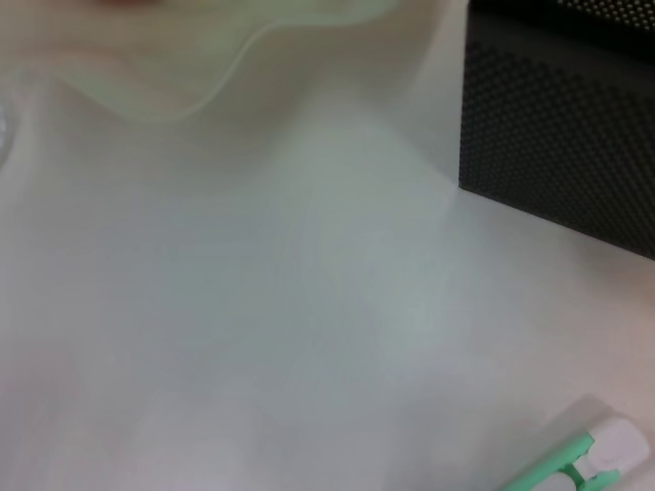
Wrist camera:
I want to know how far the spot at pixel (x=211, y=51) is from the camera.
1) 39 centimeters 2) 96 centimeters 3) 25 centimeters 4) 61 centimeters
3) 25 centimeters
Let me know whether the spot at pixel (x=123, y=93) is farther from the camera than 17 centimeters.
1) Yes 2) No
1) Yes
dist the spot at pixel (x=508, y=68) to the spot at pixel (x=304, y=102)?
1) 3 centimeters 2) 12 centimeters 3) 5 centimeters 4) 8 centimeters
2) 12 centimeters
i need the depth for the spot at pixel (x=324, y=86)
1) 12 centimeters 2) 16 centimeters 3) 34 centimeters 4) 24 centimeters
4) 24 centimeters
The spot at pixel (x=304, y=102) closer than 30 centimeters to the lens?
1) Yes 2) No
1) Yes
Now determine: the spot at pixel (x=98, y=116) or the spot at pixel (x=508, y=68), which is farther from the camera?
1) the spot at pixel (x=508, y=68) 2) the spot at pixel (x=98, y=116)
2) the spot at pixel (x=98, y=116)
